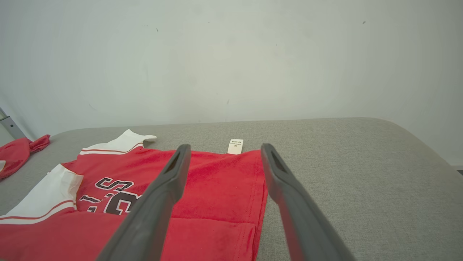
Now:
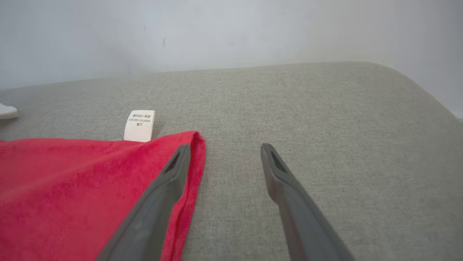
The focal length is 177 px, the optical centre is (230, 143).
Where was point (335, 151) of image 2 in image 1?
[342, 164]
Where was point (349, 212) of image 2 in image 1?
[348, 189]
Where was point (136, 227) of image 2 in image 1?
on the gripper
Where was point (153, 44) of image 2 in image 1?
[222, 103]
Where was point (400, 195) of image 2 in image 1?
[378, 184]
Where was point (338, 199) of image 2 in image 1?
[342, 184]
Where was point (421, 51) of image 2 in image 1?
[421, 109]
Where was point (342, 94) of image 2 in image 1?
[349, 136]
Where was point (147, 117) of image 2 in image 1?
[239, 142]
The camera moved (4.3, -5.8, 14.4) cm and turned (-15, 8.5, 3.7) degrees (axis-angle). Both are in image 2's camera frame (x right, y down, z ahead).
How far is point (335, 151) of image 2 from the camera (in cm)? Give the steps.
Match in image 1: (342, 164)
Lens distortion: small
Without the rotation = (342, 164) rotated by (15, -8.5, -3.7) degrees = (308, 112)
Shift in y = 112 - 151 = -39 px
Pixels from centre = 112 - 143 = -31 px
Depth = (focal length * move down - pixels from centre * move ahead) / shift = (177 * (-5.8) - (-31) * 14.4) / (-39) = (-1026.6 - (-446.4)) / (-39) = -580.2 / (-39) = 14.9 cm
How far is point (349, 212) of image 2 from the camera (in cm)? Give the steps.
Match in image 1: (348, 189)
Lens distortion: small
Without the rotation = (348, 189) rotated by (15, -8.5, -3.7) degrees = (312, 134)
Shift in y = 134 - 212 = -78 px
Pixels from centre = 134 - 143 = -9 px
Depth = (focal length * move down - pixels from centre * move ahead) / shift = (177 * (-5.8) - (-9) * 14.4) / (-78) = (-1026.6 - (-129.6)) / (-78) = -897 / (-78) = 11.5 cm
